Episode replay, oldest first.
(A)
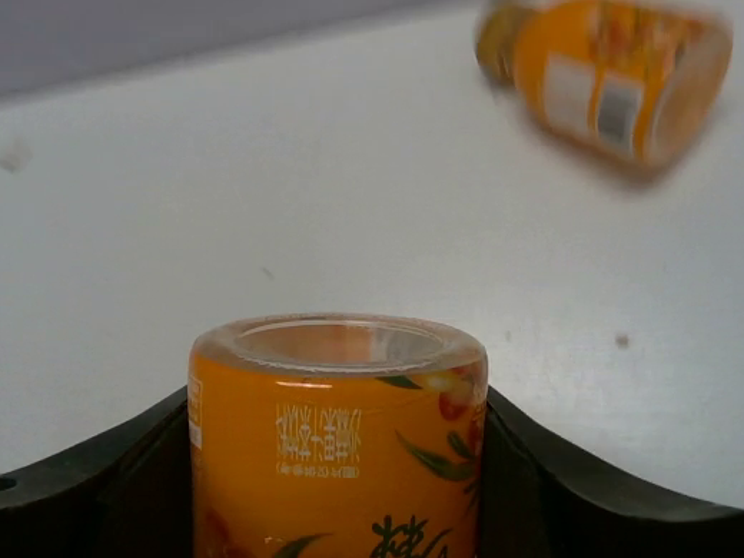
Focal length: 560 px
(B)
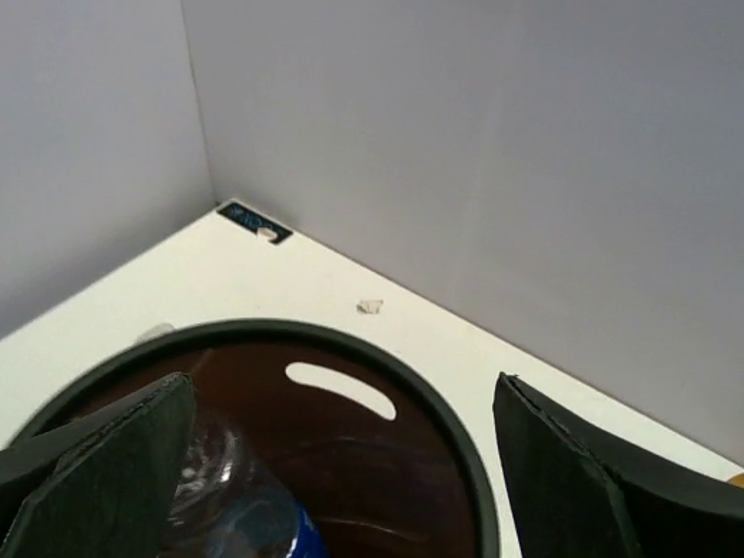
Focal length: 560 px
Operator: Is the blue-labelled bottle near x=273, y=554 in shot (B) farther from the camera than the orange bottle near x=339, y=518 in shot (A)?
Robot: yes
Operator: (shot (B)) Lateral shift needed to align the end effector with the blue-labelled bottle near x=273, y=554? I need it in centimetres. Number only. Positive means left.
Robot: 4.3
